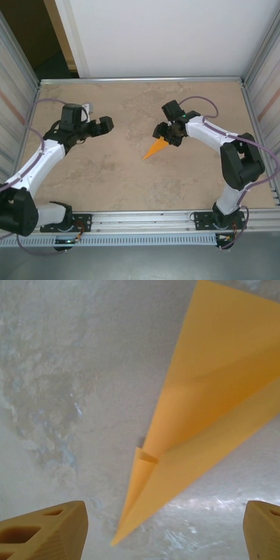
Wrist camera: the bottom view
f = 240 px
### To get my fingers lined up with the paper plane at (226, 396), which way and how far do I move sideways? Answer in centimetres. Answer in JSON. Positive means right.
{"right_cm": 3.4}

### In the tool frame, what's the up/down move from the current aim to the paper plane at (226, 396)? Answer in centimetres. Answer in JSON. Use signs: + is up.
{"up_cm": 2.5}

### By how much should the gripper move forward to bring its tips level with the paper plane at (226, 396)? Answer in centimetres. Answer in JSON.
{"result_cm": 6.2}

